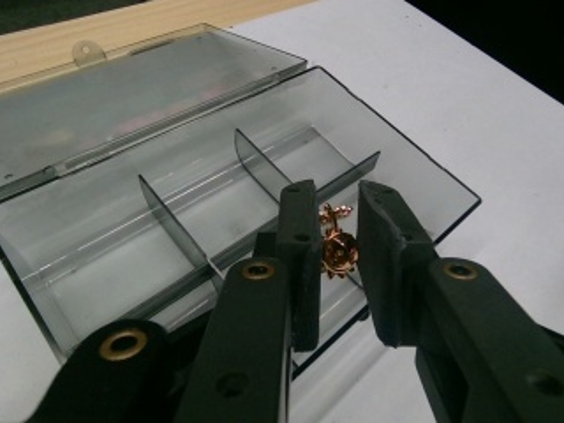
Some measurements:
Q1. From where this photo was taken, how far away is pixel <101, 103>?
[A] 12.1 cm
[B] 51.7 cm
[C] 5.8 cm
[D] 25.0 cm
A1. [D] 25.0 cm

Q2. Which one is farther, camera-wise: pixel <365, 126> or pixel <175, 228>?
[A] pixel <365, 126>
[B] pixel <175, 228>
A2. [A] pixel <365, 126>

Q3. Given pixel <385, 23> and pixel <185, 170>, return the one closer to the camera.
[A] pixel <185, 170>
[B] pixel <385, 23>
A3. [A] pixel <185, 170>

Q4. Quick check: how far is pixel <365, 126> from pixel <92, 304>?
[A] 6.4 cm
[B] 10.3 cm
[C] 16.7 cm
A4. [C] 16.7 cm

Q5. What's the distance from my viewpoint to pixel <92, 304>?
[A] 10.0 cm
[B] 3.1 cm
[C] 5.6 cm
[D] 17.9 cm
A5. [D] 17.9 cm

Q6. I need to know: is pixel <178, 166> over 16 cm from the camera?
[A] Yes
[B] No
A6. [A] Yes

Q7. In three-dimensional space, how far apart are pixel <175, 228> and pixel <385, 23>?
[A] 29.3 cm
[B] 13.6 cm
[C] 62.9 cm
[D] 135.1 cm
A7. [A] 29.3 cm

